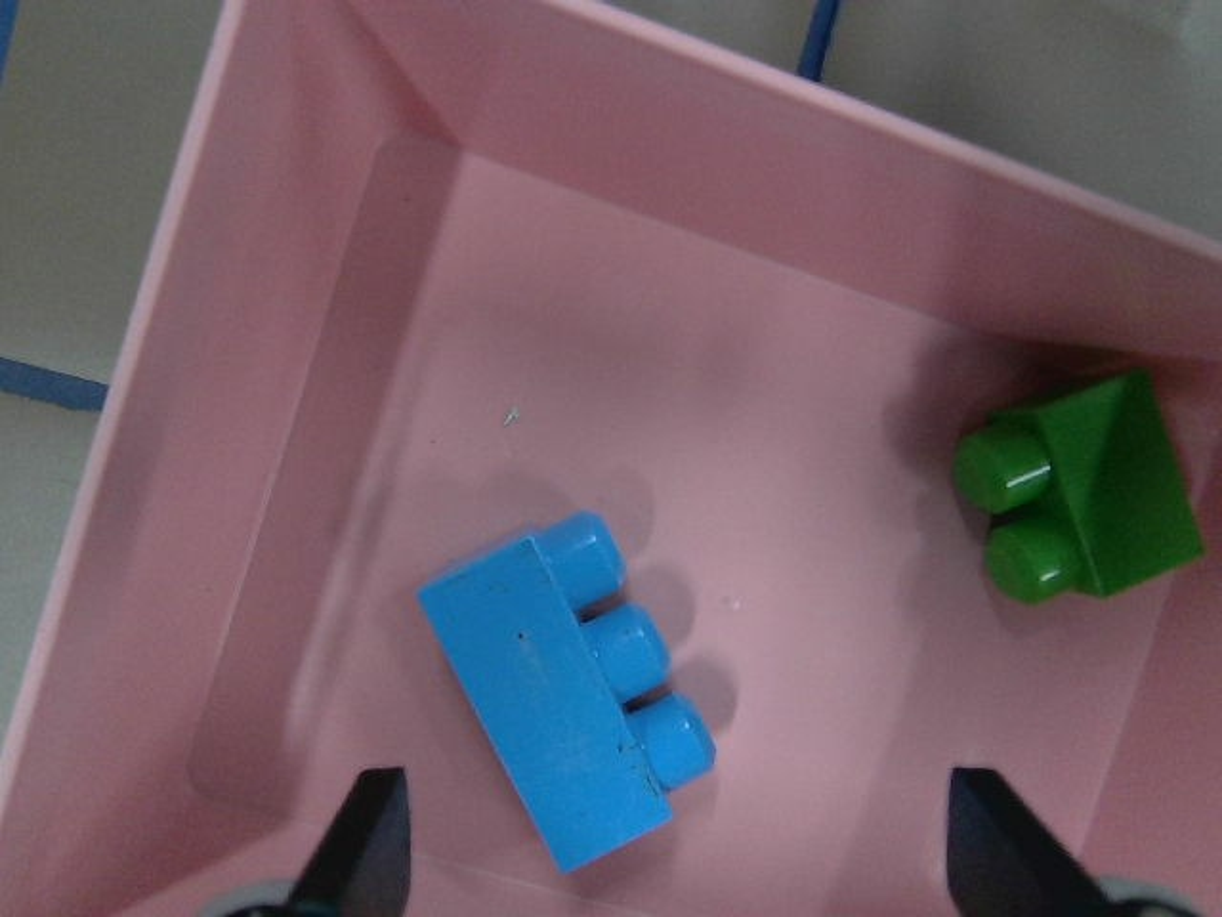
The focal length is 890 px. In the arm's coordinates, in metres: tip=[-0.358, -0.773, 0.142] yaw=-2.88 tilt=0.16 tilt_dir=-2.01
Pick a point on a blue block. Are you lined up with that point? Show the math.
Blue block: at (548, 677)
Where the gripper would land: (624, 657)
Gap right in the image ≈ -0.023 m
Gap up in the image ≈ -0.004 m
Image right, in the arm's axes = (cos(yaw), sin(yaw)) = (cos(-2.88), sin(-2.88)) = (-0.966, -0.259)
Image up, in the arm's axes = (-sin(yaw), cos(yaw)) = (0.259, -0.966)
Move = gap right * image right + gap up * image up = -0.023 * (-0.966, -0.259) + (-0.004) * (0.259, -0.966) = (0.021, 0.010) m
Target = tip + move = (-0.358, -0.773) + (0.021, 0.010) = (-0.337, -0.763) m
Distance to move = sqrt(0.021^2 + 0.010^2) = 0.023 m
Lined up (within 0.02 m)? 0.023 >= 0.02, so no
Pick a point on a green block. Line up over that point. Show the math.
Green block: at (1075, 472)
Where the gripper would land: (624, 657)
Gap right in the image ≈ 0.138 m
Gap up in the image ≈ 0.053 m
Image right, in the arm's axes = (cos(yaw), sin(yaw)) = (cos(-2.88), sin(-2.88)) = (-0.966, -0.259)
Image up, in the arm's axes = (-sin(yaw), cos(yaw)) = (0.259, -0.966)
Move = gap right * image right + gap up * image up = 0.138 * (-0.966, -0.259) + 0.053 * (0.259, -0.966) = (-0.120, -0.087) m
Target = tip + move = (-0.358, -0.773) + (-0.120, -0.087) = (-0.478, -0.860) m
Distance to move = sqrt((-0.120)^2 + (-0.087)^2) = 0.148 m
Lined up already (within 0.02 m)? 0.148 >= 0.02, so no
